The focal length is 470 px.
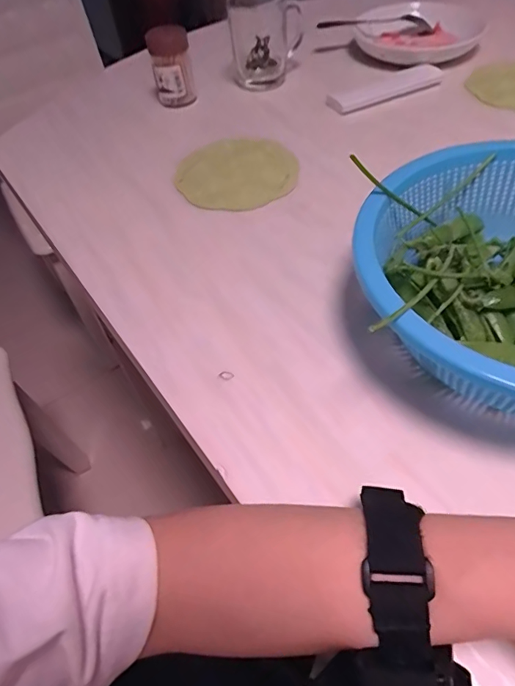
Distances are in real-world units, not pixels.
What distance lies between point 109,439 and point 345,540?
55.19 inches

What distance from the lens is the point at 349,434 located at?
0.291 meters

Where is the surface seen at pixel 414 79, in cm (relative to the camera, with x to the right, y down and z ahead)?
(19.9, -33.4, 59.9)

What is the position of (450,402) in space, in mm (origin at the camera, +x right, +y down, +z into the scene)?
(125, 39, 301)

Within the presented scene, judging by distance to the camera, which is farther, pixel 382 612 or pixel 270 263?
pixel 270 263

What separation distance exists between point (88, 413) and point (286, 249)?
117.3 centimetres

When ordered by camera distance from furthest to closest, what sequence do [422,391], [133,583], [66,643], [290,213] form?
1. [290,213]
2. [422,391]
3. [133,583]
4. [66,643]

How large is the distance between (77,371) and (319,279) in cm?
113.4

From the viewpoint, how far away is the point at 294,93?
69.2 cm

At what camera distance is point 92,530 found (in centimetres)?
21.3

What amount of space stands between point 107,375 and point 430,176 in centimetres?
119.1

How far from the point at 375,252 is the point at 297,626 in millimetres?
219

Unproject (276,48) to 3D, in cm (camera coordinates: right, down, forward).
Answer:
(2.6, -39.3, 63.5)

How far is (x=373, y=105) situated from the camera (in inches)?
22.66

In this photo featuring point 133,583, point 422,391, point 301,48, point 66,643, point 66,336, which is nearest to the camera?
point 66,643

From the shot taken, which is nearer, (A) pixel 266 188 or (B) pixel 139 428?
(A) pixel 266 188

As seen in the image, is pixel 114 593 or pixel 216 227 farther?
pixel 216 227

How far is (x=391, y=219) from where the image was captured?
330mm

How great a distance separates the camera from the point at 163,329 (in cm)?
36.1

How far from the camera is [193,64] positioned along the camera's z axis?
596mm

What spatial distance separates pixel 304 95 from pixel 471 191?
42.1cm

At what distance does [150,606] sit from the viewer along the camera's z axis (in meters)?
0.208

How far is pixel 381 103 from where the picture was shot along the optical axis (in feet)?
1.899
